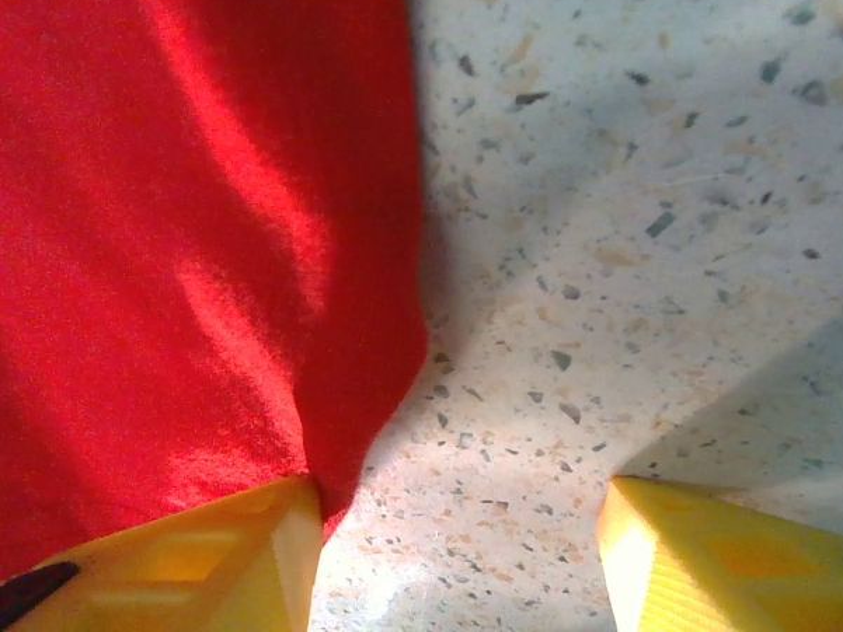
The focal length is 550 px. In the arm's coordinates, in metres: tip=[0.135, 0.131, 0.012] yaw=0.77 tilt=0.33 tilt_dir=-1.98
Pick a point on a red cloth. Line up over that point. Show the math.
Red cloth: pixel (213, 330)
Where the gripper would land: (469, 476)
Gap right in the image ≈ -0.043 m
Gap up in the image ≈ 0.028 m
Image right, in the arm's axes = (cos(yaw), sin(yaw)) = (cos(0.77), sin(0.77)) = (0.718, 0.696)
Image up, in the arm's axes = (-sin(yaw), cos(yaw)) = (-0.696, 0.718)
Move = gap right × image right + gap up × image up = -0.043 × (0.718, 0.696) + 0.028 × (-0.696, 0.718) = (-0.050, -0.010) m
Goal = tip + move = (0.135, 0.131) + (-0.050, -0.010) = (0.085, 0.121) m
Length of the move = √((-0.050)² + (-0.010)²) = 0.051 m
Lined up already (within 0.02 m)? 0.051 ≥ 0.02, so no
